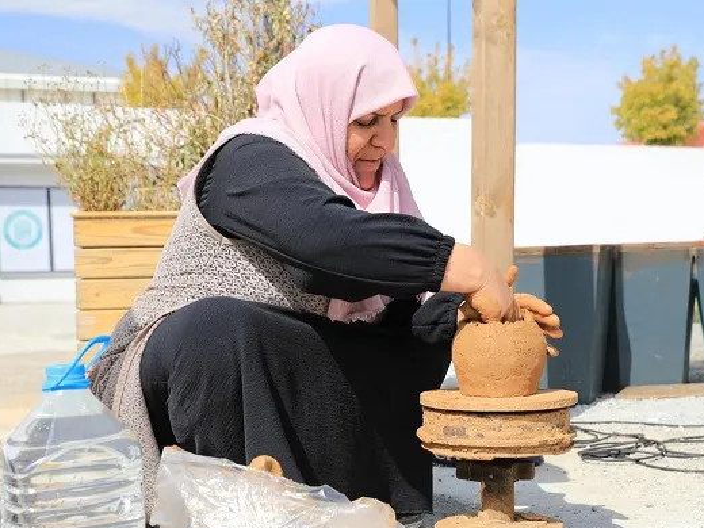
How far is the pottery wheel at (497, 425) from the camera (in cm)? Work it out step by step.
Endpoints: (416, 431), (571, 431)
Actual size ≈ 37.0 cm
Size in pixels = 571 - 416 = 155 px
Focal length ≈ 1100 px
Distance from the camera = focal length · actual size / size in pixels = 1100 · 37.0 / 155 = 262.6 cm
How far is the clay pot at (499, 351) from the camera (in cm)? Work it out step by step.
Endpoints: (452, 356), (547, 356)
Actual size ≈ 23.5 cm
Size in pixels = 547 - 452 = 95 px
Distance from the camera = focal length · actual size / size in pixels = 1100 · 23.5 / 95 = 272.1 cm
